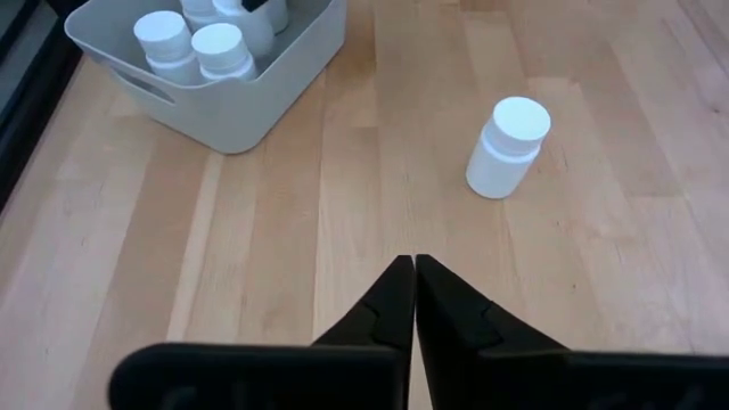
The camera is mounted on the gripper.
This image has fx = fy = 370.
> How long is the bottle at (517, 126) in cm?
About 7.6 cm
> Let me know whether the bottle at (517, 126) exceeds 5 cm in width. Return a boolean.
False
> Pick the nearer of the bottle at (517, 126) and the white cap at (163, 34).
The bottle
